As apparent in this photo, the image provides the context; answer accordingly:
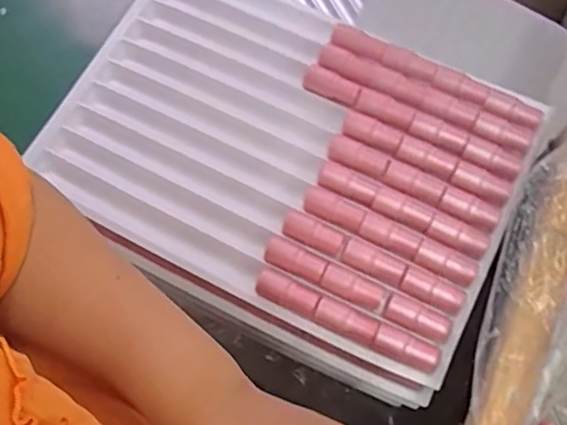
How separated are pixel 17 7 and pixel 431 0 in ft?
3.102

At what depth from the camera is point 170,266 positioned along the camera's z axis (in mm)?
558

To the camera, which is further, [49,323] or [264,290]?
[264,290]

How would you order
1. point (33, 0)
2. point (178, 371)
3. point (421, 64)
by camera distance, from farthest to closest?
point (33, 0) > point (421, 64) > point (178, 371)

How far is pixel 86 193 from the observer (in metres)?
0.585

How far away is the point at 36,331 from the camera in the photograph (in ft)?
1.046

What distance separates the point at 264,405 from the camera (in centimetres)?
30.0

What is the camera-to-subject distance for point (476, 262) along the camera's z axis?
54.3 centimetres

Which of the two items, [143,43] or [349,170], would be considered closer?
[349,170]

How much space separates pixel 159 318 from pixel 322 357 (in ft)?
0.874

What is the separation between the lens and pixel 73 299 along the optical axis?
322 millimetres

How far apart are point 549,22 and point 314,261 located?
67.9 centimetres

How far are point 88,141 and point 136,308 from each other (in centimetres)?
32.5

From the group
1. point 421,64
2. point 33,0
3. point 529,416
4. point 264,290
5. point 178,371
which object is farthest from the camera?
point 33,0

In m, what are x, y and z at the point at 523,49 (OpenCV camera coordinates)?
(0.397, -0.268, 0.988)

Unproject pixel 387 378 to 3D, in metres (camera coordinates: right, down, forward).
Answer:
(0.096, 0.154, 0.536)

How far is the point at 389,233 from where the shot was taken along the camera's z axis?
0.544 metres

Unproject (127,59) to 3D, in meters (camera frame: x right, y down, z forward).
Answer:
(-0.166, -0.162, 0.640)

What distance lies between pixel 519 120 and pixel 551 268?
213mm

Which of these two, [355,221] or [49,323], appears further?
[355,221]

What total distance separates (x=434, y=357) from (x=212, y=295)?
0.213 metres

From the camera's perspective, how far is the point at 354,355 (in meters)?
0.527

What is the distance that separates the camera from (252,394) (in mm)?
305
